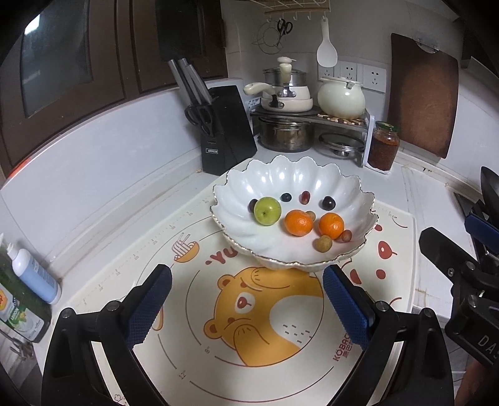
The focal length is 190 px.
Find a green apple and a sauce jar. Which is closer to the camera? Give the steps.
Green apple: at (267, 210), depth: about 32.0 cm
Sauce jar: at (385, 141), depth: about 43.1 cm
Comparison: 32.0 < 43.1
Closer: green apple
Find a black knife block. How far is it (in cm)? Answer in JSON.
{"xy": [233, 144], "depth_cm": 48.3}
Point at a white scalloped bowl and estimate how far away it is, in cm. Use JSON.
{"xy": [278, 250], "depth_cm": 30.1}
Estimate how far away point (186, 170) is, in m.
0.52
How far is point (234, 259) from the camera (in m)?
0.30
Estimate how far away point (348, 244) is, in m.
0.27
